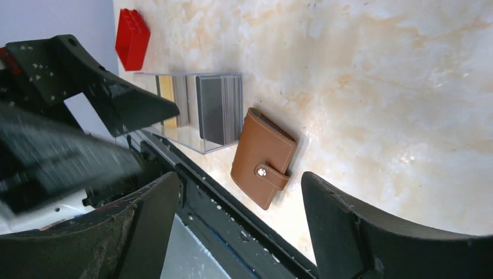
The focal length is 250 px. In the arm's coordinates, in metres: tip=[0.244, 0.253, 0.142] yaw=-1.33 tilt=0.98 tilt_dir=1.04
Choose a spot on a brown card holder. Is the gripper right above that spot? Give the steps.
Brown card holder: at (265, 149)
Spot straight below the gripper: (342, 140)
Error right in the image ≈ -0.084 m
Error up in the image ≈ -0.025 m
Image right, in the arm's axes = (cos(yaw), sin(yaw)) = (cos(-1.33), sin(-1.33)) = (0.238, -0.971)
Image up, in the arm's axes = (-sin(yaw), cos(yaw)) = (0.971, 0.238)
Move = error right × image right + error up × image up = -0.084 × (0.238, -0.971) + (-0.025) × (0.971, 0.238) = (-0.044, 0.076) m
New position = tip + move = (0.244, 0.253) + (-0.044, 0.076) = (0.200, 0.329) m
Length of the move = √((-0.044)² + 0.076²) = 0.088 m
Lined up (within 0.02 m)? 0.088 ≥ 0.02, so no
